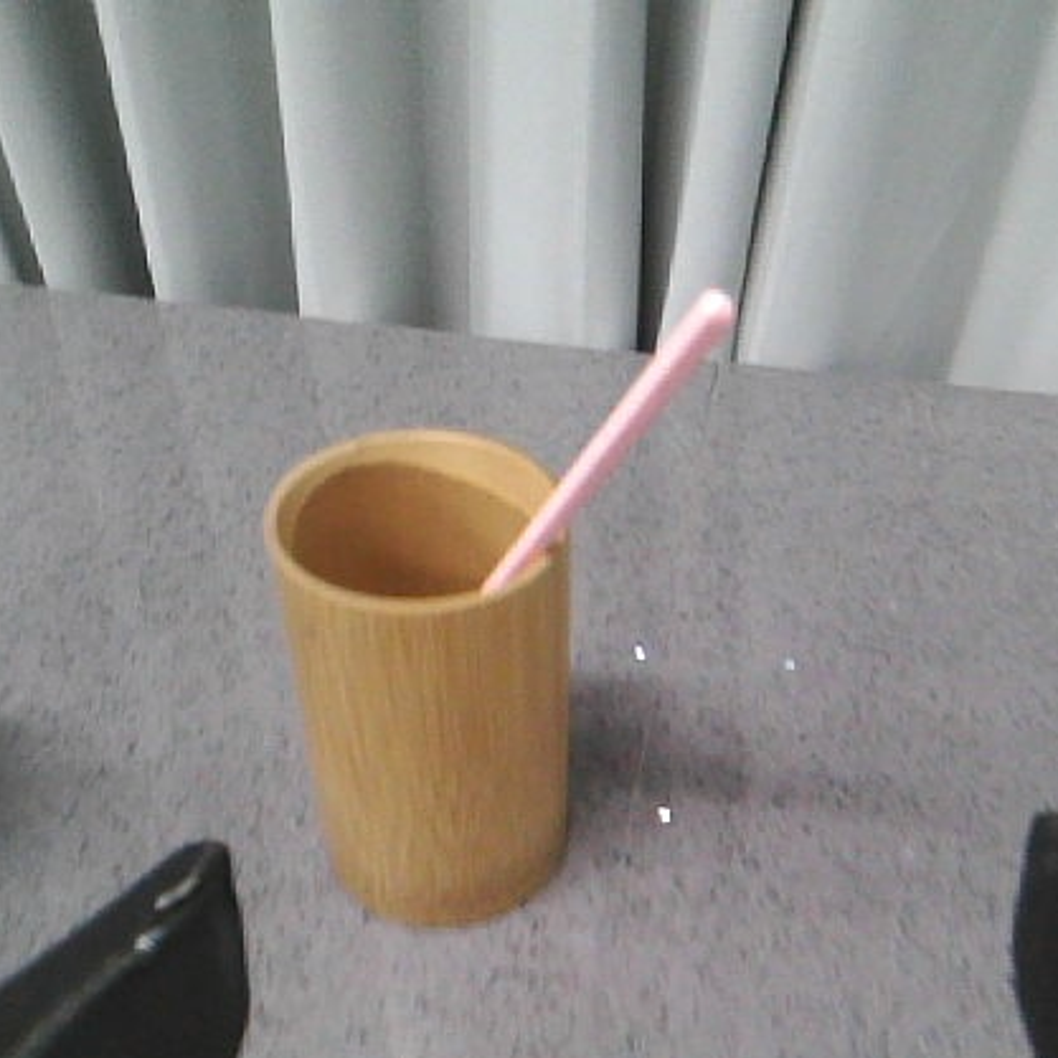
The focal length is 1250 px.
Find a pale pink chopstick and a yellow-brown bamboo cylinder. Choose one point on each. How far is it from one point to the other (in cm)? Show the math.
Pale pink chopstick: at (711, 318), depth ≈ 25.5 cm
Yellow-brown bamboo cylinder: at (430, 678), depth ≈ 31.4 cm
Difference in the image plane ≈ 10.3 cm
Depth difference = 31.4 − 25.5 = 5.9 cm
Distance = √(difference in the image plane² + depth difference²) = √(10.3² + 5.9²) = 11.9 cm
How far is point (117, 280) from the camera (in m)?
0.714
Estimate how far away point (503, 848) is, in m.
0.366
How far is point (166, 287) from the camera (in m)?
0.697
